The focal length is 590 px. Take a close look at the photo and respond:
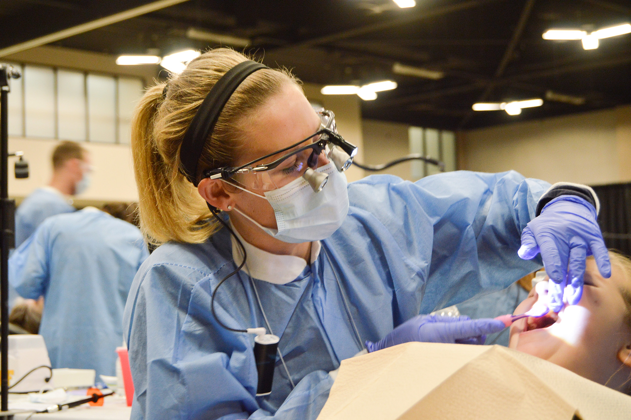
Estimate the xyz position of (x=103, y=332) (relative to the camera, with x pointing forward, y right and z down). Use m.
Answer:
(3.03, -1.09, 0.63)

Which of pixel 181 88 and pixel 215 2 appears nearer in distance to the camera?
pixel 181 88

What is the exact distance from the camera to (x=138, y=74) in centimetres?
952

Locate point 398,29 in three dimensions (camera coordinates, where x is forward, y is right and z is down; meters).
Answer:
(8.52, 1.19, -2.62)

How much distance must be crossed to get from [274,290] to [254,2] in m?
6.86

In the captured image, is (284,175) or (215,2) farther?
(215,2)

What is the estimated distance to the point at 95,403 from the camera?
1806 millimetres

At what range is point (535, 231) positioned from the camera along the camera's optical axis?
1146 millimetres

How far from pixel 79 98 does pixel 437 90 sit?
21.7 feet

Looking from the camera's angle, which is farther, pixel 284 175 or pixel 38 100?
pixel 38 100

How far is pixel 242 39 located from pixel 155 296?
7601 mm

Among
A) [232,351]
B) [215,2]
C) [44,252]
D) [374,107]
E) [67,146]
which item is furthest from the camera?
[374,107]

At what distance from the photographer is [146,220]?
51.2 inches

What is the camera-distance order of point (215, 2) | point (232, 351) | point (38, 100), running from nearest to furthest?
1. point (232, 351)
2. point (215, 2)
3. point (38, 100)

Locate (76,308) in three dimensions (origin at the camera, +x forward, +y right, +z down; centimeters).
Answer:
(302, -123, 51)

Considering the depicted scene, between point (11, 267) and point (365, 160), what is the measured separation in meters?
10.1

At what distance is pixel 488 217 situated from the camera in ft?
4.55

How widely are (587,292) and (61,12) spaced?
5.17 meters

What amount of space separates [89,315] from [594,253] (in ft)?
8.52

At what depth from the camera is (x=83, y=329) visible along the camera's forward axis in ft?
9.88

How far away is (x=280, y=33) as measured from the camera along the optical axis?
8328 mm

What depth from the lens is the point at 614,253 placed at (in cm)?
140

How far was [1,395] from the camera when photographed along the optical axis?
175 cm
